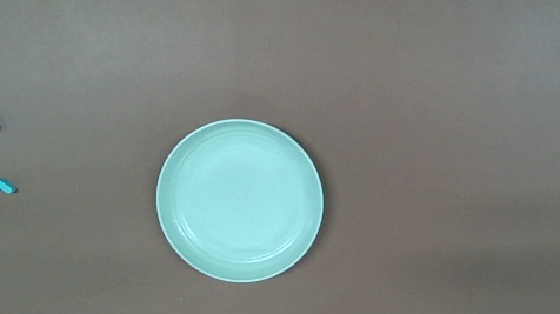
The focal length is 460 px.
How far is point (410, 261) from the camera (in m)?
0.572
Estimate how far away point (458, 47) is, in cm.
53.4
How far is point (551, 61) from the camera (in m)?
0.533
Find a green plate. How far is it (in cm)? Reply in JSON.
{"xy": [238, 188], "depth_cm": 56.0}
